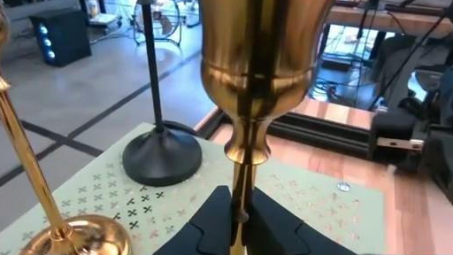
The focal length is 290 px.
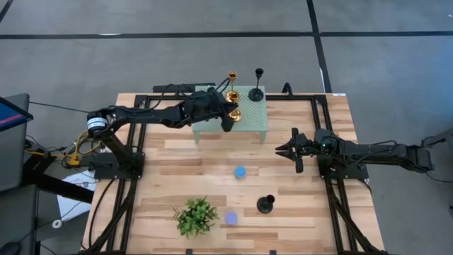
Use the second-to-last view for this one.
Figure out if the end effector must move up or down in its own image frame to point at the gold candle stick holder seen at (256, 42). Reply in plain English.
I'd say up.
